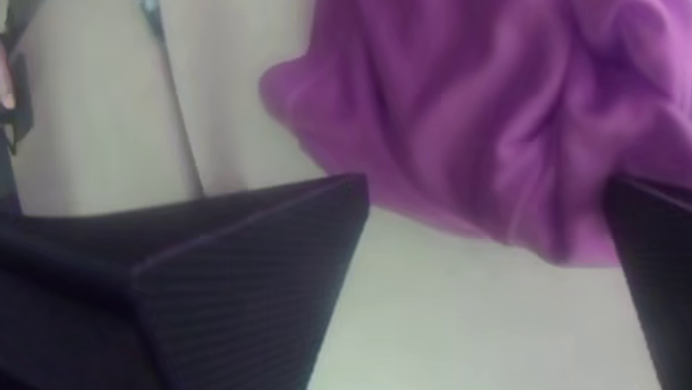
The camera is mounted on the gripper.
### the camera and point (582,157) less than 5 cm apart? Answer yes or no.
No

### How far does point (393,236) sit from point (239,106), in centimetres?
10.6 cm

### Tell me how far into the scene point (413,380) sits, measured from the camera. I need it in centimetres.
24.5 cm

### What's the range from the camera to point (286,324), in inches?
3.3 in

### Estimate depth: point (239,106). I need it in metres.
0.268 m

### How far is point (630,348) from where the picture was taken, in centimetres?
18.0 cm

